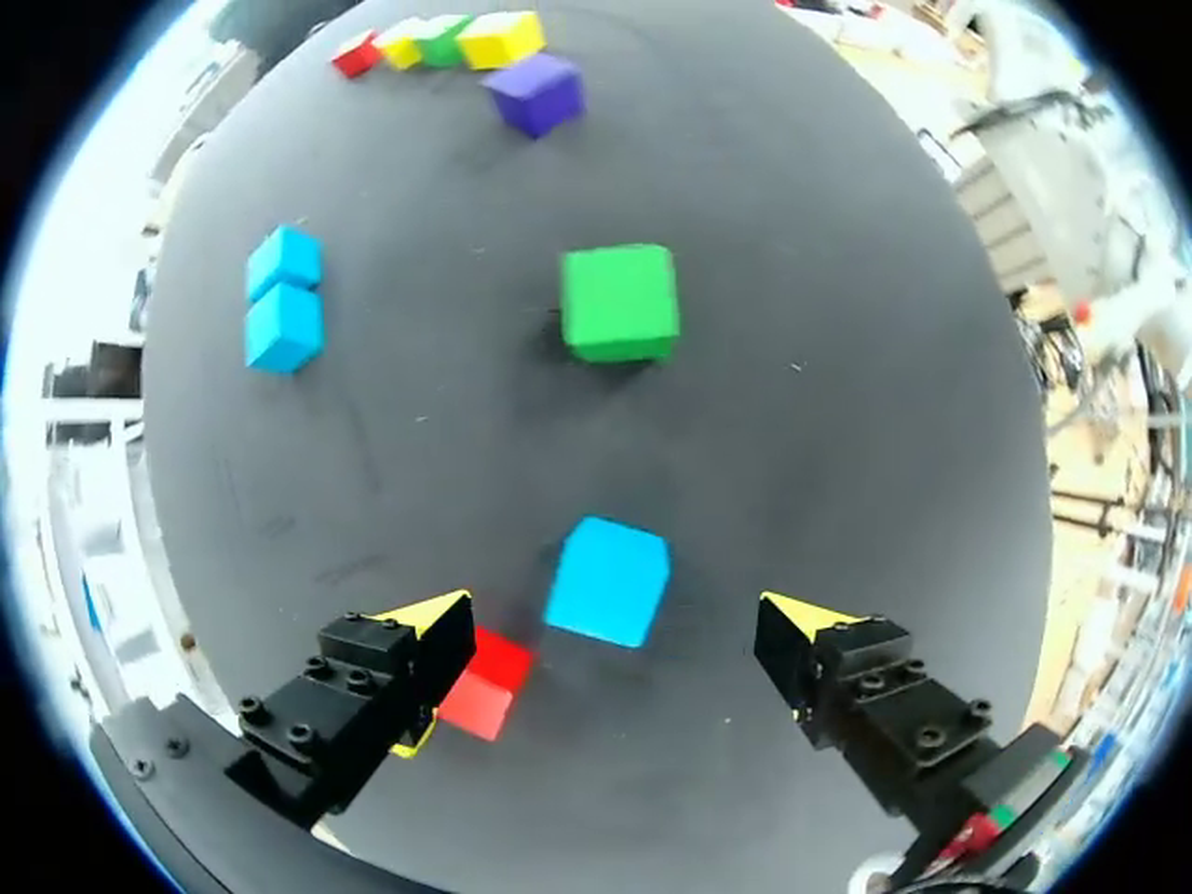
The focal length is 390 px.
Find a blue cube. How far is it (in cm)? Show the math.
Pixel: (615, 567)
Opposite edges: (559, 567), (661, 596)
Span in pixels = √((661 − 559)² + (596 − 567)²) = 106 px
Actual span ≈ 3.0 cm
Depth = focal length × actual span / span in pixels = 390 × 3.0 / 106 = 11.0 cm
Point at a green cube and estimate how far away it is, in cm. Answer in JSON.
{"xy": [619, 289], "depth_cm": 10.2}
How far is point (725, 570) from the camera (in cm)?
13.3
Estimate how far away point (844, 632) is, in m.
0.069
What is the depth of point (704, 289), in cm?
12.9
